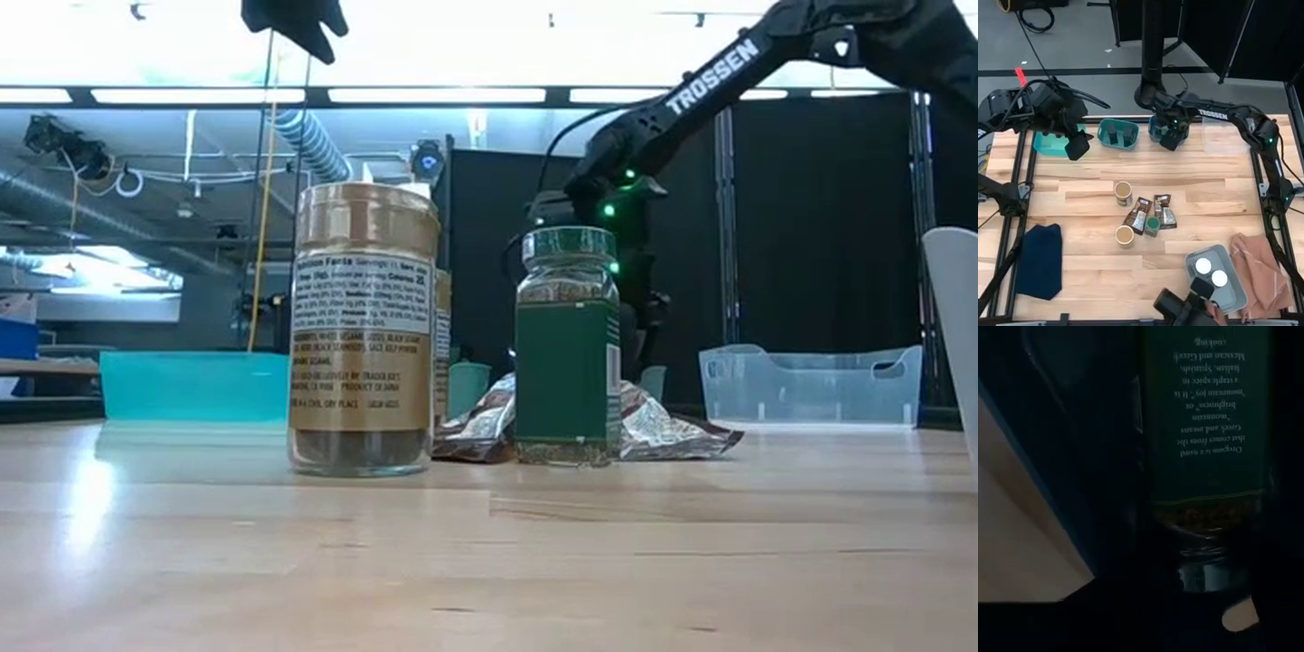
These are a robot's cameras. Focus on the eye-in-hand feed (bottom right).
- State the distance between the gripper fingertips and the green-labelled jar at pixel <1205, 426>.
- About 0.044 metres.
